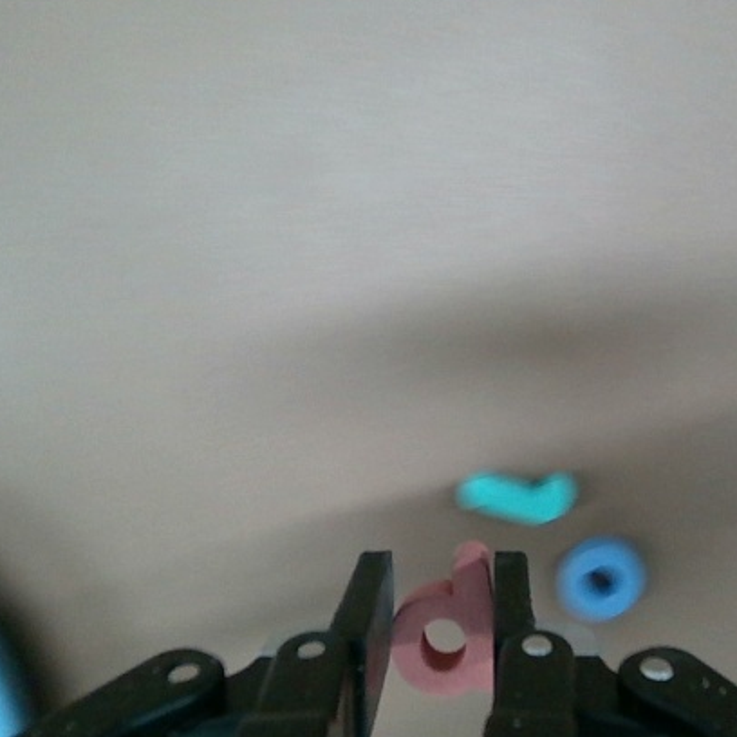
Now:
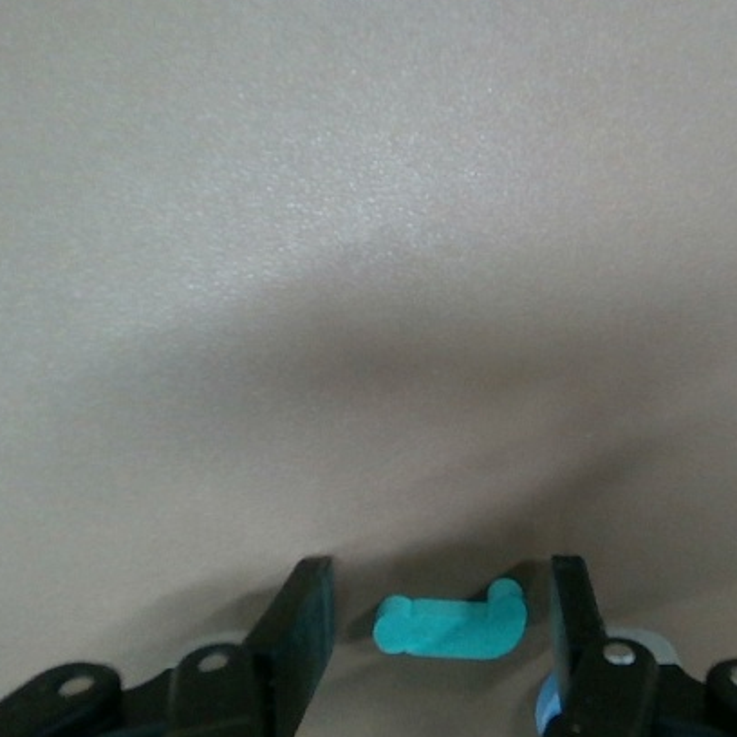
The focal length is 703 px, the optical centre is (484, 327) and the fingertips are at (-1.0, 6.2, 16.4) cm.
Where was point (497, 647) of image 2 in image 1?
[547, 516]
